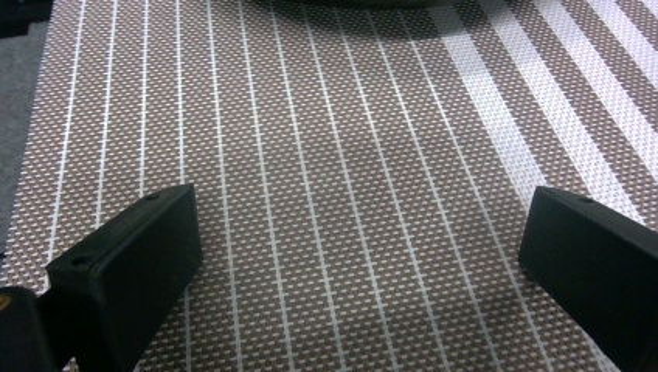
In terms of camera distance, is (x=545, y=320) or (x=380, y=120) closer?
(x=545, y=320)

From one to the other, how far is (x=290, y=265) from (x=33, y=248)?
0.078 m

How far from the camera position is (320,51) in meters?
0.132

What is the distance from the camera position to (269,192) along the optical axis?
0.107 metres

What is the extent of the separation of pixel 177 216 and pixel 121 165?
49mm

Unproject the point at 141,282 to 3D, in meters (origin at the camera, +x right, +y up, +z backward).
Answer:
(-0.036, -0.019, -0.064)

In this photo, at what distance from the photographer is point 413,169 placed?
0.110 meters

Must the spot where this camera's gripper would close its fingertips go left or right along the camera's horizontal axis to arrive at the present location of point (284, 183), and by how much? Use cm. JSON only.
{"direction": "left", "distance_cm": 2.4}

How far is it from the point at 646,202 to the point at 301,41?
130 mm

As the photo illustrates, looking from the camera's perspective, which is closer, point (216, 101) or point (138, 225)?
point (138, 225)

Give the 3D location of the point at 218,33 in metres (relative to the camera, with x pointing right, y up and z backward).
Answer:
(-0.045, 0.062, -0.136)

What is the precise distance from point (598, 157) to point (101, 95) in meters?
0.176

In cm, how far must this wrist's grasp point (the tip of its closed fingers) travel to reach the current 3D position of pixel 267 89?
5.5

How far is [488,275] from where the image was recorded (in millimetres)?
96

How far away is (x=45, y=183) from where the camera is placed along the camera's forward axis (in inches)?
4.28

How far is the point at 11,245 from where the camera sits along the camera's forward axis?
10.0 cm

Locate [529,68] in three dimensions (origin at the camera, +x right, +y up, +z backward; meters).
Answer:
(0.076, 0.045, -0.127)

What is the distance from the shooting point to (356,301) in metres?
0.093

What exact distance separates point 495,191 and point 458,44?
6.4cm

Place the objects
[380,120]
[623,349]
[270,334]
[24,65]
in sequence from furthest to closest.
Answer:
[24,65] → [380,120] → [270,334] → [623,349]

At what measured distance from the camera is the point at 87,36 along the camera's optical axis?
0.446 ft

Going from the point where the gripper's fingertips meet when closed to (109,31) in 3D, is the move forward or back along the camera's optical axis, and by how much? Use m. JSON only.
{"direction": "forward", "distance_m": 0.024}

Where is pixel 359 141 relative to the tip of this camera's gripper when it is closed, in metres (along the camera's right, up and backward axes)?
(0.001, 0.023, -0.001)

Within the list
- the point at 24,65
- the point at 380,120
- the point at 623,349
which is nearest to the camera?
the point at 623,349

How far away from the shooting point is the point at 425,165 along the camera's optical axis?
11.0 cm

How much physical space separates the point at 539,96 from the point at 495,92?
1.6cm
